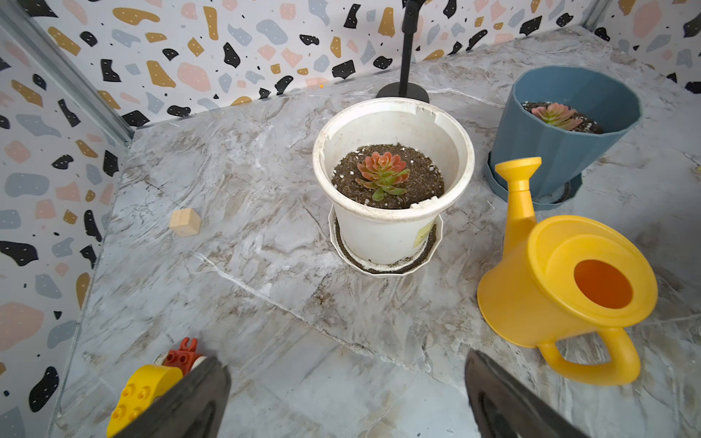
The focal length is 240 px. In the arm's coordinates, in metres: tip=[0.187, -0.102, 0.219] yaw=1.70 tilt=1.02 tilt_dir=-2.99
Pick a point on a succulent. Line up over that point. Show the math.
Succulent: pixel (383, 172)
Where the gripper would land: (354, 381)
Error right in the picture ≈ 0.039 m
Error up in the picture ≈ 0.192 m
Picture right, in the arm's axes = (cos(yaw), sin(yaw)) = (cos(1.70), sin(1.70)) = (-0.129, 0.992)
Picture up, in the arm's axes = (-sin(yaw), cos(yaw)) = (-0.992, -0.129)
Move = error right × picture right + error up × picture up = 0.039 × (-0.129, 0.992) + 0.192 × (-0.992, -0.129) = (-0.195, 0.014) m
Goal = tip + move = (0.187, -0.102) + (-0.195, 0.014) = (-0.008, -0.088) m
Distance to move = √((-0.195)² + 0.014²) = 0.196 m
Already lined up (within 0.02 m)? 0.196 ≥ 0.02, so no
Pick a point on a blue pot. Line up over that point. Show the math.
Blue pot: pixel (549, 152)
Where the gripper would land: (354, 381)
Error right in the picture ≈ 0.241 m
Error up in the picture ≈ 0.220 m
Picture right, in the arm's axes = (cos(yaw), sin(yaw)) = (cos(1.70), sin(1.70)) = (-0.129, 0.992)
Picture up, in the arm's axes = (-sin(yaw), cos(yaw)) = (-0.992, -0.129)
Move = error right × picture right + error up × picture up = 0.241 × (-0.129, 0.992) + 0.220 × (-0.992, -0.129) = (-0.249, 0.211) m
Goal = tip + move = (0.187, -0.102) + (-0.249, 0.211) = (-0.062, 0.109) m
Distance to move = √((-0.249)² + 0.211²) = 0.326 m
Already lined up (within 0.02 m)? 0.326 ≥ 0.02, so no
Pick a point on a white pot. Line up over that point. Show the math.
White pot: pixel (383, 235)
Where the gripper would land: (354, 381)
Error right in the picture ≈ 0.036 m
Error up in the picture ≈ 0.126 m
Picture right, in the arm's axes = (cos(yaw), sin(yaw)) = (cos(1.70), sin(1.70)) = (-0.129, 0.992)
Picture up, in the arm's axes = (-sin(yaw), cos(yaw)) = (-0.992, -0.129)
Move = error right × picture right + error up × picture up = 0.036 × (-0.129, 0.992) + 0.126 × (-0.992, -0.129) = (-0.130, 0.019) m
Goal = tip + move = (0.187, -0.102) + (-0.130, 0.019) = (0.057, -0.083) m
Distance to move = √((-0.130)² + 0.019²) = 0.131 m
Already lined up (within 0.02 m)? 0.131 ≥ 0.02, so no
